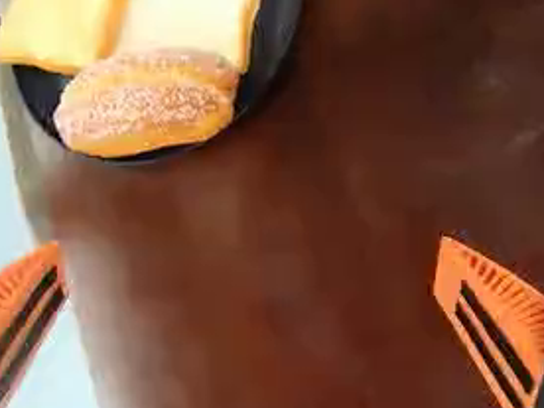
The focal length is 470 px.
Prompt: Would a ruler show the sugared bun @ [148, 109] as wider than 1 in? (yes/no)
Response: yes

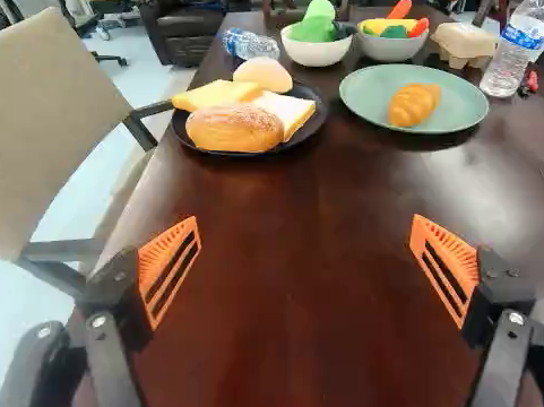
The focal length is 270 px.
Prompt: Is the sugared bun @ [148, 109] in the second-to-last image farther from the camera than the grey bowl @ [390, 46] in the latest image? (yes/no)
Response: no

